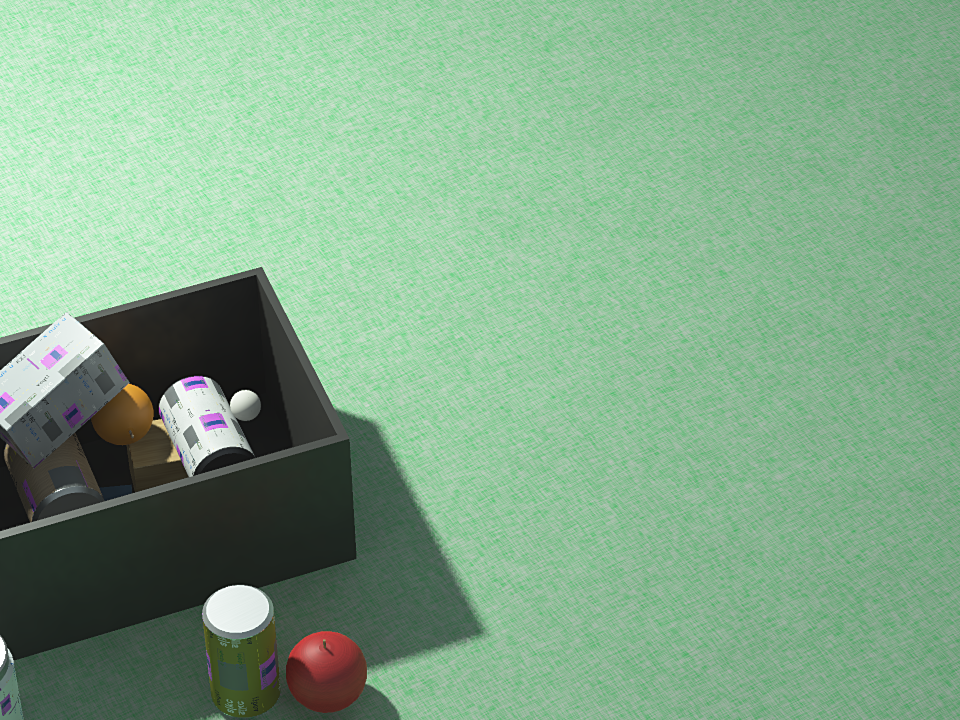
[INFO] viewer distance to the box at 55,388 (feet): 10.2
[INFO] Euclidean distance the can at 241,651 to the box at 55,388 (feet): 1.1
[INFO] the can at 241,651 distance to camera (feet): 9.9
[INFO] depth reading for the spot at 837,502 (feet): 10.7
[INFO] camera depth of the ball at 245,405 (feet): 10.4
